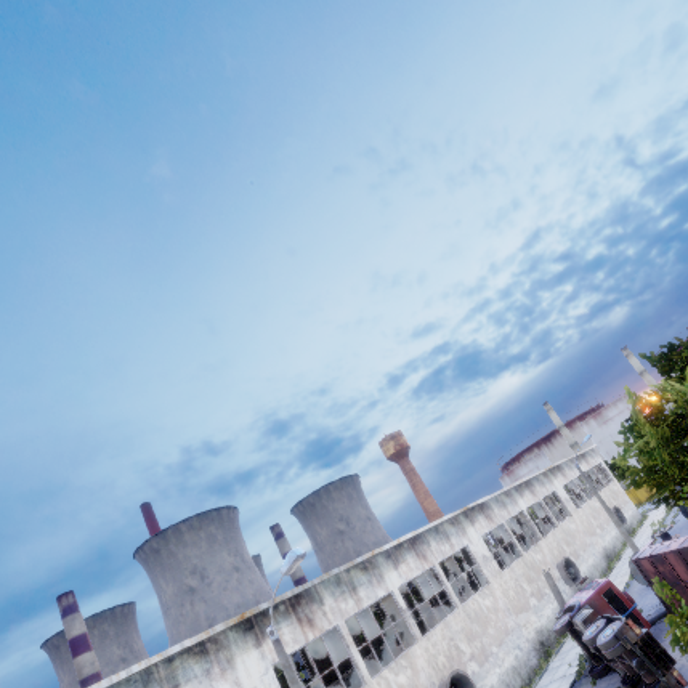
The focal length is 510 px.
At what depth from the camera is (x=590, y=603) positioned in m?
22.3

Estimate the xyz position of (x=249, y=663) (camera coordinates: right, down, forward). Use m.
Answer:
(-3.30, 11.60, 18.21)

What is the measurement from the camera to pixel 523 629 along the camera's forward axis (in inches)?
1127

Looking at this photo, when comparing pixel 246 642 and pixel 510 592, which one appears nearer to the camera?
pixel 246 642

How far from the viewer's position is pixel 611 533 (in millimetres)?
46329

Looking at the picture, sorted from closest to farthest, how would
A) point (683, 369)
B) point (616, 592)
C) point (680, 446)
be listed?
point (680, 446)
point (683, 369)
point (616, 592)

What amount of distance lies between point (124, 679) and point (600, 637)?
53.9 ft

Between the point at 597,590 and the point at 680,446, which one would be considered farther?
the point at 597,590

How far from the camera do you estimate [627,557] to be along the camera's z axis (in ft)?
135

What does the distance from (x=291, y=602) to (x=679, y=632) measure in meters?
15.6

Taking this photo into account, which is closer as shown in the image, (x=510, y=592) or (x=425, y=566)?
(x=425, y=566)

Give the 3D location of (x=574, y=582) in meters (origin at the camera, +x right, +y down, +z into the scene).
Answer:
(17.04, 17.73, 34.57)

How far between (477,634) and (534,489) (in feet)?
60.6

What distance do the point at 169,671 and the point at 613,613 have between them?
63.0 ft

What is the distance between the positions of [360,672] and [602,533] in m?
34.4

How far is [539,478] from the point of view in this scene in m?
43.7

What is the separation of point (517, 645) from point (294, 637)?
601 inches

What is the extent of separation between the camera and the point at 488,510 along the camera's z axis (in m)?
34.8

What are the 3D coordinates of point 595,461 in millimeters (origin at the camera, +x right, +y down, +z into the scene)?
(30196, 14247, 56888)

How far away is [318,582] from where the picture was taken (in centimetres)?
2202

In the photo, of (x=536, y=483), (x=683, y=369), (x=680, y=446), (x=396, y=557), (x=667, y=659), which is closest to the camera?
(x=680, y=446)

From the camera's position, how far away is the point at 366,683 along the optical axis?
2032cm

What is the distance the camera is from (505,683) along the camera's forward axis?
979 inches
